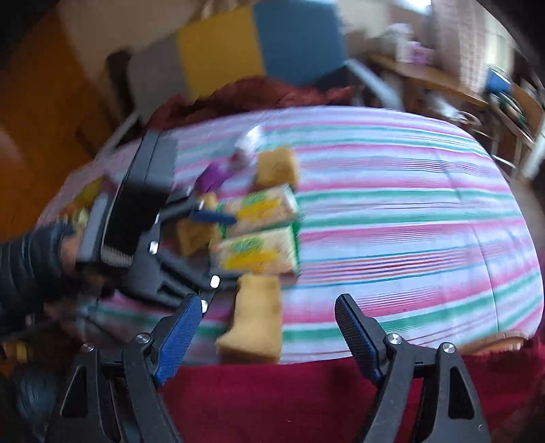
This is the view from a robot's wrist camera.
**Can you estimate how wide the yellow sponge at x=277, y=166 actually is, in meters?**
0.059

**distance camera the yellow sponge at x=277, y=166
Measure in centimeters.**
28.6

